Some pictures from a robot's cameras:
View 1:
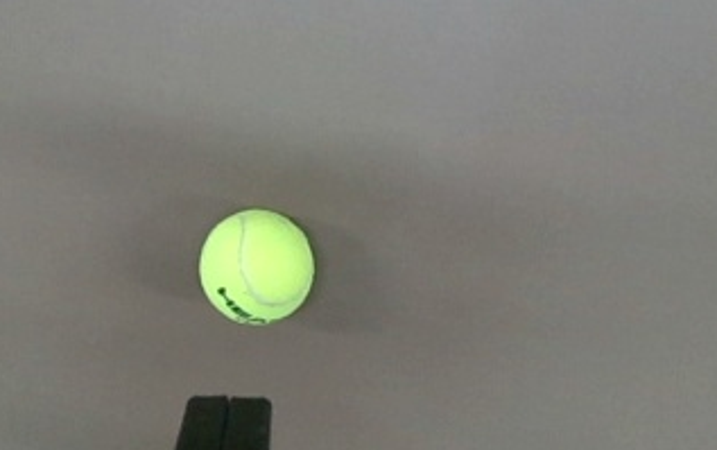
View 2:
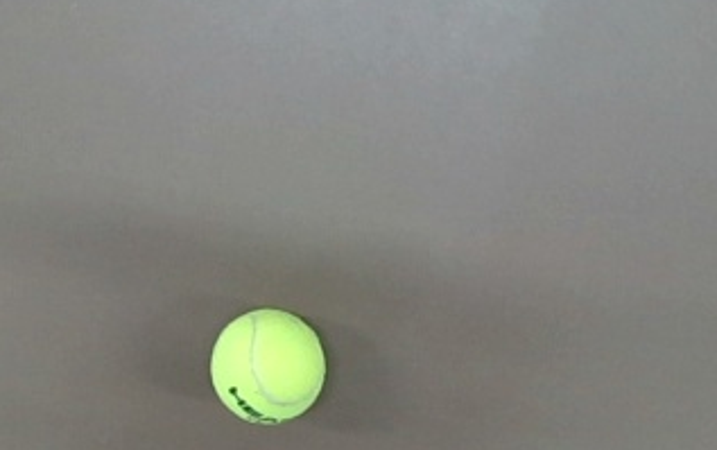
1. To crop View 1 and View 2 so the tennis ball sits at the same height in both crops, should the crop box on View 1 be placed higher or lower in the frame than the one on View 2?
higher
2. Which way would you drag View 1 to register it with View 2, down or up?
down
